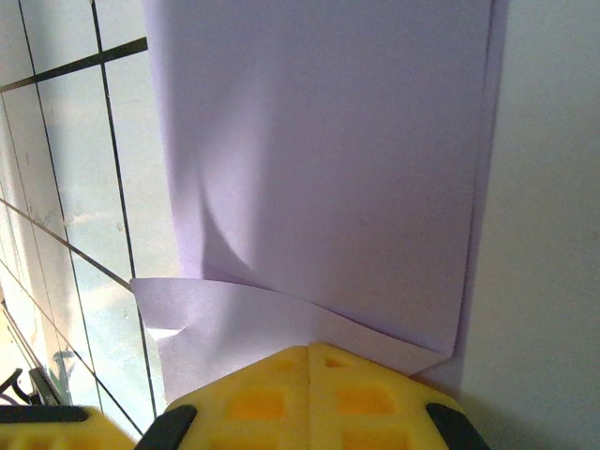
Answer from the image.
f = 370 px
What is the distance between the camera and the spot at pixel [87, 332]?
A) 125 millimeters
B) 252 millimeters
B
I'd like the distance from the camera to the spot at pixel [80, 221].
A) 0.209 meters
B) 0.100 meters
A
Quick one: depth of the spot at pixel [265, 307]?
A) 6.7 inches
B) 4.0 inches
B
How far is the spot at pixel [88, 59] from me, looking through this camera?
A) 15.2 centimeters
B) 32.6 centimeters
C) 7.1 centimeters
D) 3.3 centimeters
A
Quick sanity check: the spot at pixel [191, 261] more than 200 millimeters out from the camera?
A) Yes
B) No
B
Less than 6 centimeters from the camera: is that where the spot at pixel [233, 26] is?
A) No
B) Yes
A
